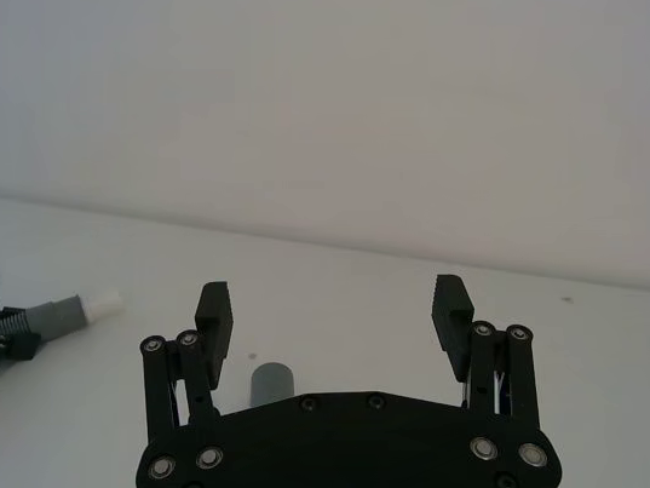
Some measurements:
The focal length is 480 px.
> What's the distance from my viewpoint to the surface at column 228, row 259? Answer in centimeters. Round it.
Around 49 centimeters.
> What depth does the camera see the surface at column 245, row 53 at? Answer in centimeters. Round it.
Around 45 centimeters.
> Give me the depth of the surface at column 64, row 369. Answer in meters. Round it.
Around 0.35 meters.
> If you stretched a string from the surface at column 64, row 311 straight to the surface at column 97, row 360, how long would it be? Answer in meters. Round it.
Around 0.05 meters.
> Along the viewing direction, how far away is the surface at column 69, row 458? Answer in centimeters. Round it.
Around 29 centimeters.
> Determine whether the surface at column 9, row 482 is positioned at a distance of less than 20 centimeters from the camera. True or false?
False.
